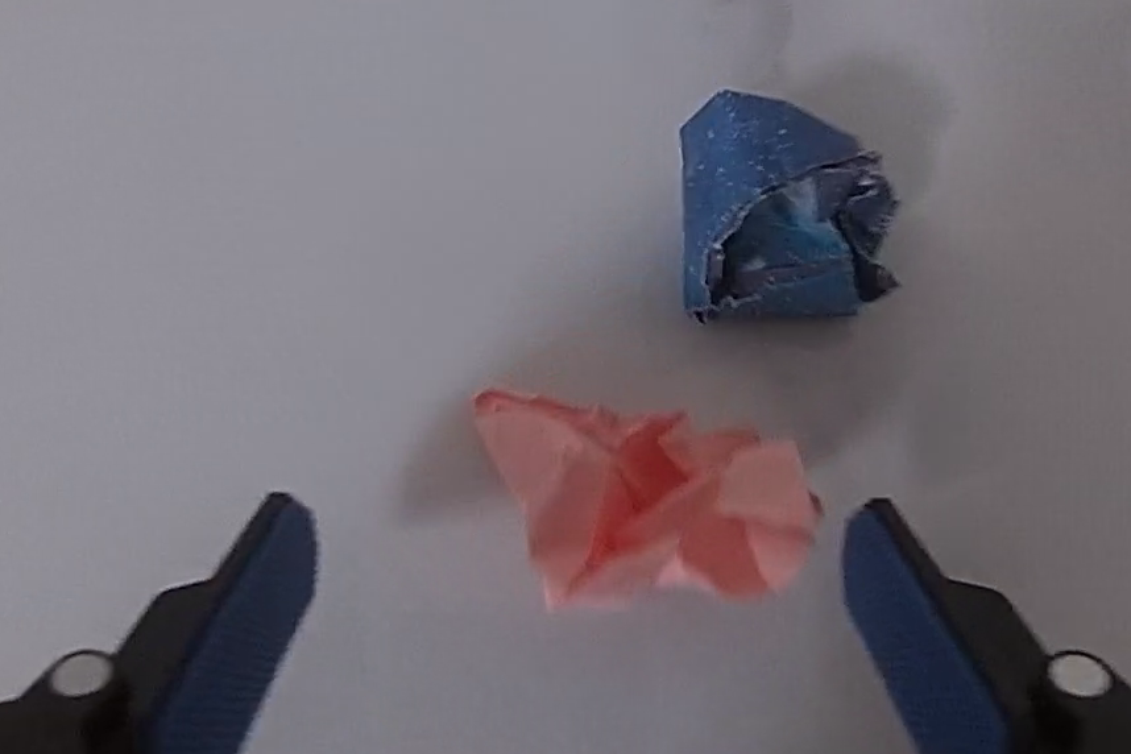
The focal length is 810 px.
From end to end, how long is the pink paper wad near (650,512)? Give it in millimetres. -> Maybe 48 millimetres.
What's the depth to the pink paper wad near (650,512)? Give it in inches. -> Maybe 4.8 inches.
